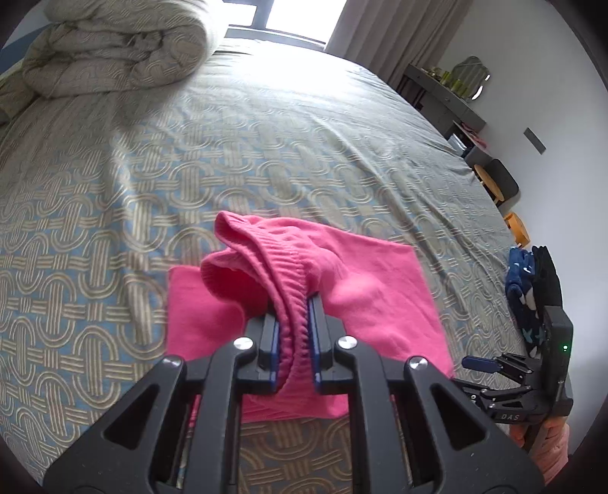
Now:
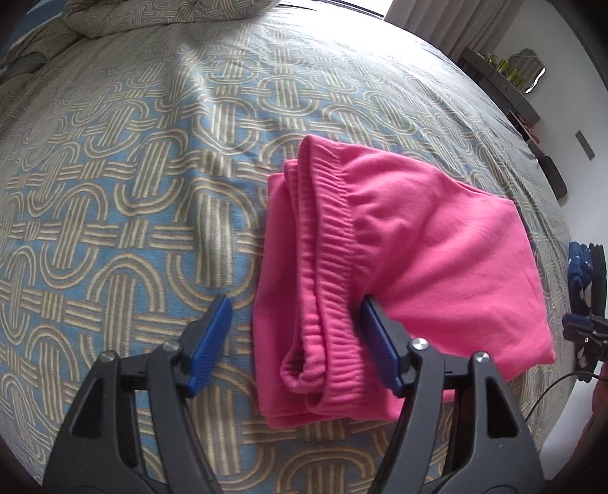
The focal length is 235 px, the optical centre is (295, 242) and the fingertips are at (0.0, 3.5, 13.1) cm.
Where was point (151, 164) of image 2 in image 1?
[98, 259]
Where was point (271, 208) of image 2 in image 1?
[171, 293]
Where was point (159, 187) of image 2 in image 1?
[105, 278]
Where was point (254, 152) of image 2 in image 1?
[162, 247]
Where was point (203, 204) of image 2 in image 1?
[132, 292]
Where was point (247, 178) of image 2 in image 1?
[158, 270]
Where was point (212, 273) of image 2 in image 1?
[142, 336]
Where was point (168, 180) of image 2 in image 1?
[110, 273]
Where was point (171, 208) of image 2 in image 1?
[114, 294]
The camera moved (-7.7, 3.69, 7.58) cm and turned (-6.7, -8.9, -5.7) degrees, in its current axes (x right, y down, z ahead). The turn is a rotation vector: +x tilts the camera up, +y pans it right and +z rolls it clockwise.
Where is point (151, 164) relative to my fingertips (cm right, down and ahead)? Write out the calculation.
In image 1: (98, 259)
Lens distortion: too large to triangulate
Estimated depth ~ 15.6 cm
Right of the camera ~ -11.7 cm
Down from the camera ~ -6.4 cm
Offset = (right, down, depth) - fingertips = (-11.7, -6.4, 15.6) - (0.0, 3.5, 13.1) = (-11.7, -9.9, 2.5) cm
Is that point where the fingertips would close? no
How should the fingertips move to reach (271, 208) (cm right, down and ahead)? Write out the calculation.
In image 1: (171, 293)
Lens distortion: too large to triangulate
Estimated depth ~ 14.1 cm
Right of the camera = (x - centre x) * depth / focal length = (271 - 295) * 14.1 / 235 = -1.4 cm
Down from the camera = (y - centre y) * depth / focal length = (208 - 242) * 14.1 / 235 = -2.0 cm
Offset = (right, down, depth) - fingertips = (-1.4, -2.0, 14.1) - (0.0, 3.5, 13.1) = (-1.4, -5.5, 1.0) cm
Is that point where the fingertips would close? no
